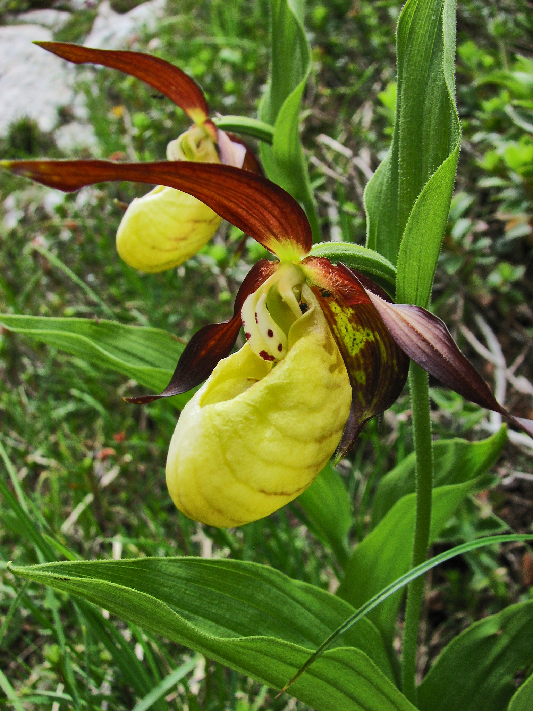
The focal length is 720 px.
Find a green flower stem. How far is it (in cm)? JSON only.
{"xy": [419, 526], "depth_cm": 12.6}
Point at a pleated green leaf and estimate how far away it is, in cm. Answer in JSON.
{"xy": [395, 551], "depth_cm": 14.3}
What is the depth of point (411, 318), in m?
0.108
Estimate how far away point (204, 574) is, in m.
0.114
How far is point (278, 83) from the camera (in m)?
0.173
